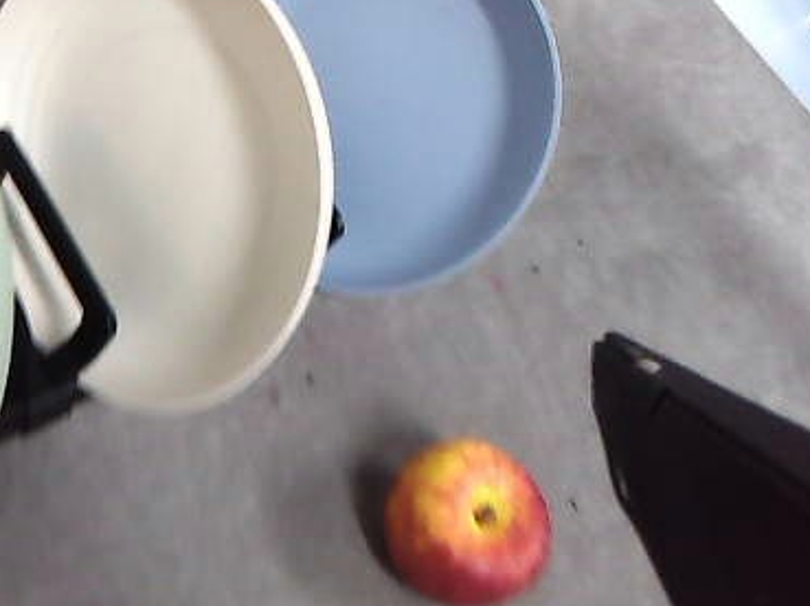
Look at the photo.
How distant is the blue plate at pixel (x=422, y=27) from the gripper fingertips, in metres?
Roughly 0.410 metres
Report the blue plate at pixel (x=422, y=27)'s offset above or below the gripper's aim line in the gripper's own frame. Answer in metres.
Down: 0.040 metres
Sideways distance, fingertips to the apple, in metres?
Right: 0.092 metres
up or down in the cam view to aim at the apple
Down
